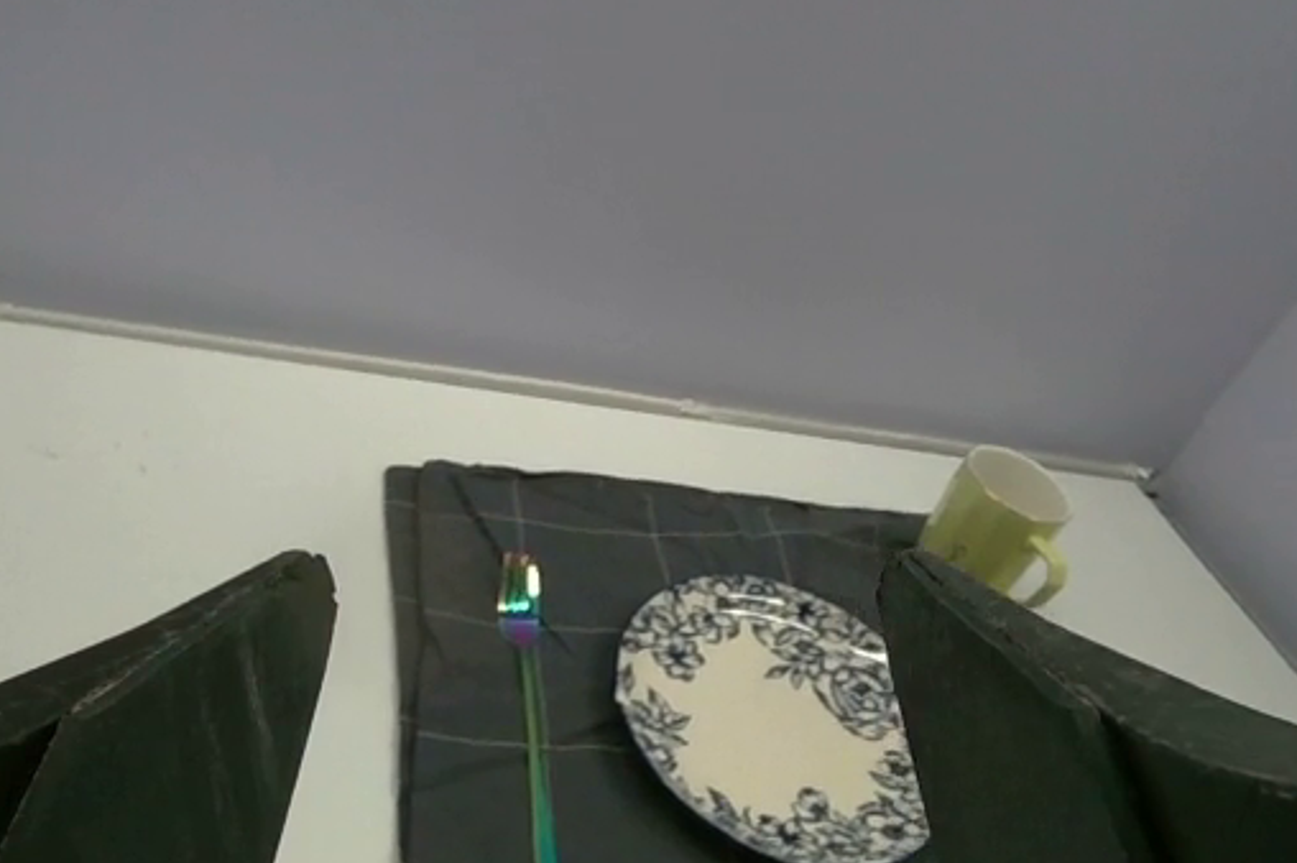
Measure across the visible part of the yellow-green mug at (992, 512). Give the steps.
Actual size ≈ 8.3 cm
Endpoints: (948, 488), (1055, 547)
Apparent size = sqrt((1055 - 948)^2 + (547 - 488)^2) = 122 px
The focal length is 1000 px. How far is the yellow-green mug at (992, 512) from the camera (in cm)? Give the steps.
Distance = focal length * actual size / apparent size = 1000 * 8.3 / 122 = 68.0 cm
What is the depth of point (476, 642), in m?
0.58
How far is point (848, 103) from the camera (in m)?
0.73
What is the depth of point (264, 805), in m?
0.12
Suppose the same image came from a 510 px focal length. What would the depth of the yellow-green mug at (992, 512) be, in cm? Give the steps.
Distance = focal length * actual size / apparent size = 510 * 8.3 / 122 = 34.7 cm
